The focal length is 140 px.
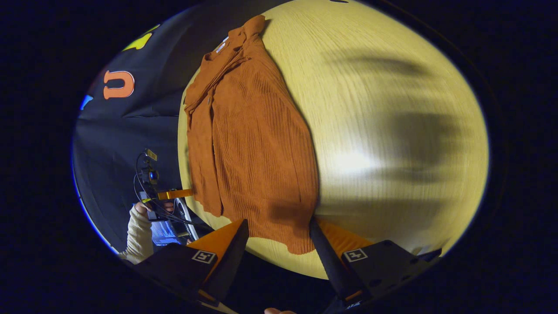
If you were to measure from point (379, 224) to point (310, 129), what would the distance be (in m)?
0.128

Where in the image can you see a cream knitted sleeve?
(138, 233)

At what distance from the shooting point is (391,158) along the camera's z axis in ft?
0.288

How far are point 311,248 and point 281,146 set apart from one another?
0.459 ft

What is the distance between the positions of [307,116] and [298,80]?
0.184 ft

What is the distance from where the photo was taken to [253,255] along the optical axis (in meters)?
0.228

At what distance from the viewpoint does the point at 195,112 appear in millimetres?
382

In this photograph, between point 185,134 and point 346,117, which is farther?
point 185,134

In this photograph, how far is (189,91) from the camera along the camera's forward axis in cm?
40.8

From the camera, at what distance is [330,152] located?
0.125 meters

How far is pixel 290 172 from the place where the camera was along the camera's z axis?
0.490 ft

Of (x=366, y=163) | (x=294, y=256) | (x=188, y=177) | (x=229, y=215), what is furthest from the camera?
(x=188, y=177)

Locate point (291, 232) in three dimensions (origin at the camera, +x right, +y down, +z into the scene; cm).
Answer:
(1.4, 9.8, 14.9)

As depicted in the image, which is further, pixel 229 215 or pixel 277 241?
pixel 229 215

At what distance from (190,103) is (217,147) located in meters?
0.321

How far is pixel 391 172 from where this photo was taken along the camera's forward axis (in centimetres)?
8.8

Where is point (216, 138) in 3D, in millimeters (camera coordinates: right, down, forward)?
(-125, -50, 254)

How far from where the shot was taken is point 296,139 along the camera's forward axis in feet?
0.462
